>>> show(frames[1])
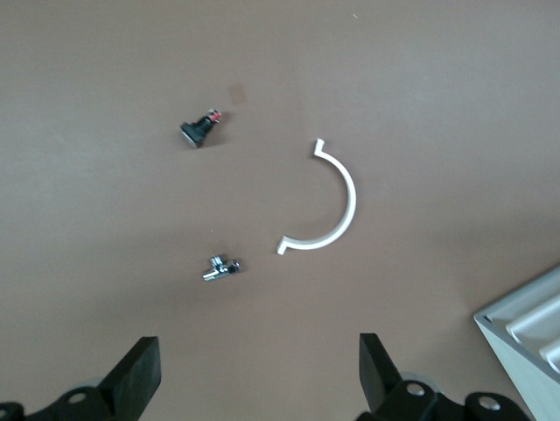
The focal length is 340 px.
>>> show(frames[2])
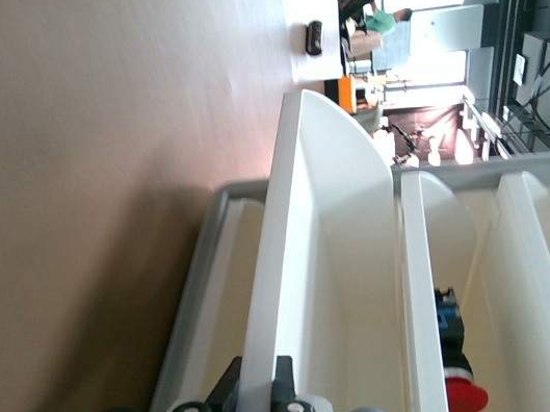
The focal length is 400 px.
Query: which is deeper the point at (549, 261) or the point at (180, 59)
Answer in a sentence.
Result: Of the pair the point at (549, 261) and the point at (180, 59), the one farther out is the point at (180, 59).
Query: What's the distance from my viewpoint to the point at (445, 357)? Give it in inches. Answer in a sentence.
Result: The camera is separated from the point at (445, 357) by 9.4 inches.
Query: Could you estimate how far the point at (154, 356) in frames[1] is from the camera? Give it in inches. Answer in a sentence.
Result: The range from the camera to the point at (154, 356) in frames[1] is 5.7 inches.
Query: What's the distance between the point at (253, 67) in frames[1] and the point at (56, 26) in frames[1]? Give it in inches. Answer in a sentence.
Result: The point at (56, 26) in frames[1] lies at a distance from the point at (253, 67) in frames[1] of about 12.2 inches.
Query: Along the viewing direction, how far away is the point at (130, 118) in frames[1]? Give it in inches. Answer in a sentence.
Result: The point at (130, 118) in frames[1] appears at a camera distance of 21.2 inches.
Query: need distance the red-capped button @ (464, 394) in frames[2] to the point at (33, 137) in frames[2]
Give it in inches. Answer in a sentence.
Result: The Euclidean distance from the red-capped button @ (464, 394) in frames[2] to the point at (33, 137) in frames[2] measures 9.9 inches.
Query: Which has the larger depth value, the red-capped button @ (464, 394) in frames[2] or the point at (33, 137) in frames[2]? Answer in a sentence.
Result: Of the red-capped button @ (464, 394) in frames[2] and the point at (33, 137) in frames[2], the camera is farther from the red-capped button @ (464, 394) in frames[2].
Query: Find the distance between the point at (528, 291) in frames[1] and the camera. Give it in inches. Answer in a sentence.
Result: The camera sees the point at (528, 291) in frames[1] at a depth of 22.2 inches.
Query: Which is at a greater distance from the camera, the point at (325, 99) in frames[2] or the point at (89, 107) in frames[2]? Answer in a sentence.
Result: Seen from the camera, of the point at (325, 99) in frames[2] and the point at (89, 107) in frames[2] the further one is the point at (325, 99) in frames[2].
